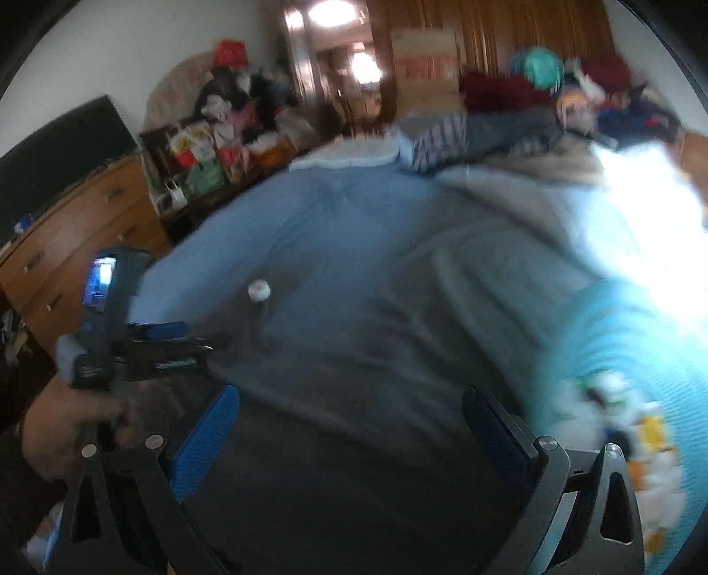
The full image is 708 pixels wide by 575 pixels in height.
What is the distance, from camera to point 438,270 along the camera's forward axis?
373 mm

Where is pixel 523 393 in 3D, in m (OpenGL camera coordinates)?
(0.171, -0.086, -0.217)

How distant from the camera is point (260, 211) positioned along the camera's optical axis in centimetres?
61.7

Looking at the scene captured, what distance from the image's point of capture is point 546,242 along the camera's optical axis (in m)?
0.41

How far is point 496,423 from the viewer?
0.08m

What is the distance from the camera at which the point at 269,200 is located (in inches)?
26.31

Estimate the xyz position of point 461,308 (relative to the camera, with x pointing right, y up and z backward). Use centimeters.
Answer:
(13.6, -0.4, -30.9)

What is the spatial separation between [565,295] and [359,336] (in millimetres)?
318

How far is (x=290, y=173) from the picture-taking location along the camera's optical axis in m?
0.86

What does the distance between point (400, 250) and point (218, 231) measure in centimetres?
42.0

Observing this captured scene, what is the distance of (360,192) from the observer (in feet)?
2.10

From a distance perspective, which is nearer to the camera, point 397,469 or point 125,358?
point 125,358

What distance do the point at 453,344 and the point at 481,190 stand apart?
47.8cm

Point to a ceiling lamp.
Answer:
(334,11)

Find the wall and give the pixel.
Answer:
(188,37)

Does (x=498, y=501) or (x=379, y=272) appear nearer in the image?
(x=498, y=501)

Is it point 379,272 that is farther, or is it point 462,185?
point 462,185

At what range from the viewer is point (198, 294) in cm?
39.7

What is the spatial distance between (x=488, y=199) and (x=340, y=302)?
0.46 meters
